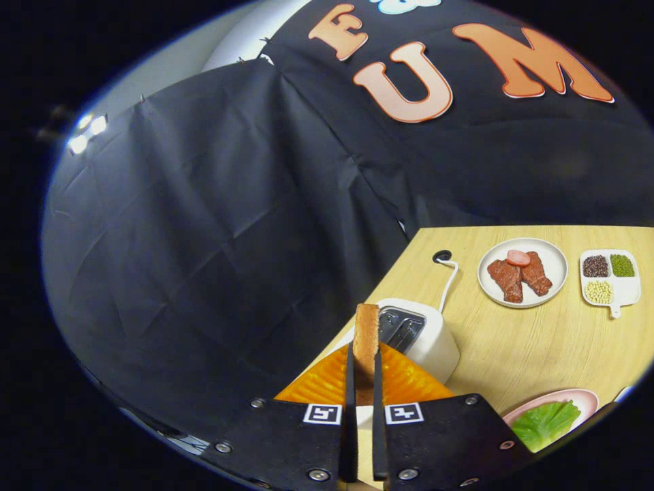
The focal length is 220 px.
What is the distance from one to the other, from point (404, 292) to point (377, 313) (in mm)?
417

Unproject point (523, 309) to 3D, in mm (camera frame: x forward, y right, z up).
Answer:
(270, 347, -131)

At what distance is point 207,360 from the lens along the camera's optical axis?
621mm

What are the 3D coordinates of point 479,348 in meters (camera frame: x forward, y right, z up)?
(0.281, 0.255, -0.205)

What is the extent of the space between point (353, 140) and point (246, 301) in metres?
0.856

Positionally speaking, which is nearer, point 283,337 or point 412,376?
point 412,376

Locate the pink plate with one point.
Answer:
(567, 396)

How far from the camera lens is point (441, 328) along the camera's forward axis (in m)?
0.214

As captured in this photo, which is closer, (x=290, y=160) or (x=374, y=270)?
(x=290, y=160)

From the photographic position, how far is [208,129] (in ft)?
2.206

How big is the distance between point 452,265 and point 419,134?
1.702 ft

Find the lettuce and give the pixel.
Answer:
(544, 423)

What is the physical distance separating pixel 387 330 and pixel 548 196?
0.623 meters

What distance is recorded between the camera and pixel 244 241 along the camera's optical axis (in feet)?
2.520

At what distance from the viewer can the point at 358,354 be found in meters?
0.123

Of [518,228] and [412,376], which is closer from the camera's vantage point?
[412,376]

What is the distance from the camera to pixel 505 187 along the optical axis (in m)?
0.500

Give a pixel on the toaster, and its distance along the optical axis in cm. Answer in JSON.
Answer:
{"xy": [424, 341], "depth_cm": 21.0}

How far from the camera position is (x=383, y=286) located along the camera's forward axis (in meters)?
0.603

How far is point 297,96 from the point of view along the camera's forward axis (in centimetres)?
84.0

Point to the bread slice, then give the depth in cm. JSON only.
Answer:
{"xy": [366, 333], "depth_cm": 13.6}
